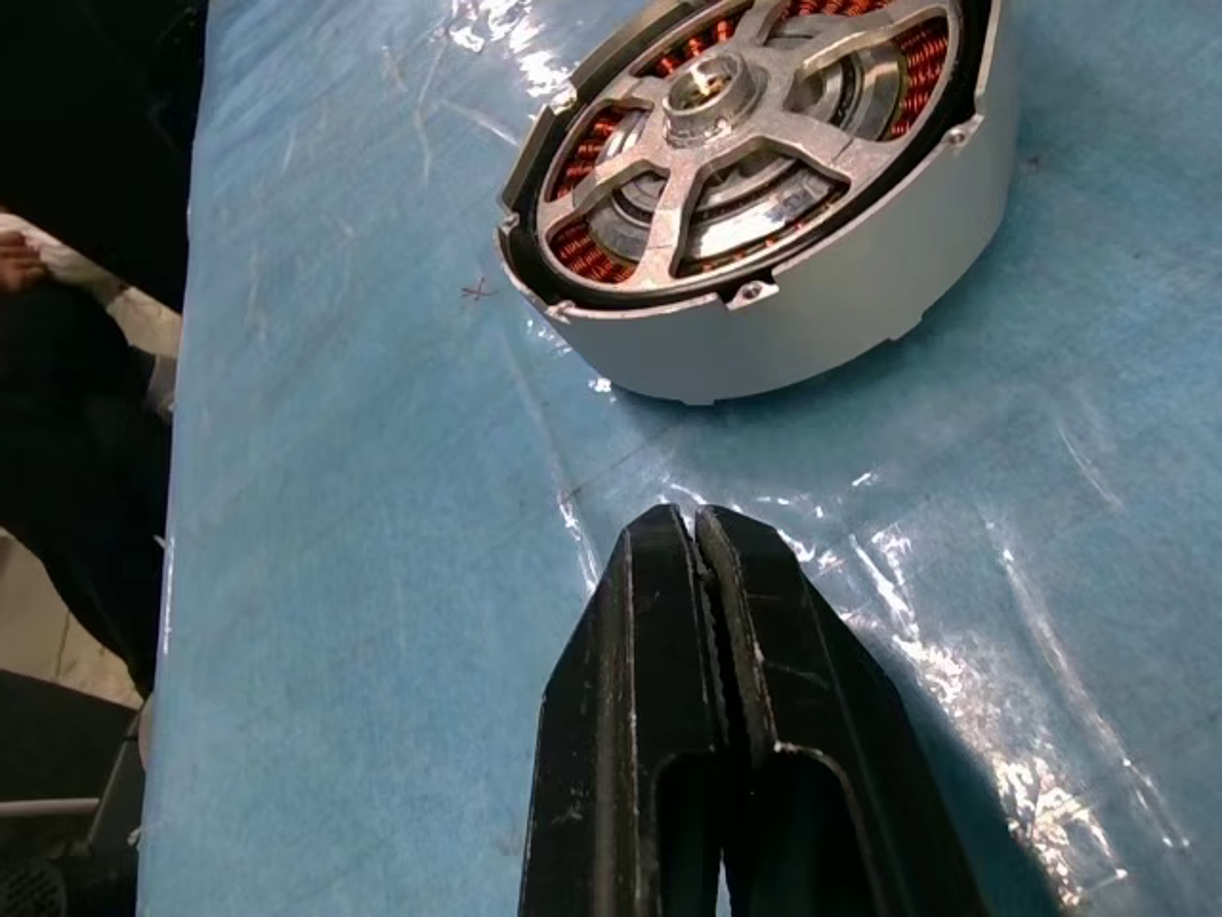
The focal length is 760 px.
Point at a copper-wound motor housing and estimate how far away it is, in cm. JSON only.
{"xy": [757, 182], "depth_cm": 12.3}
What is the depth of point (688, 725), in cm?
6.0
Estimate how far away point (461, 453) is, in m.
0.171
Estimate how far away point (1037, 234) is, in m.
0.121
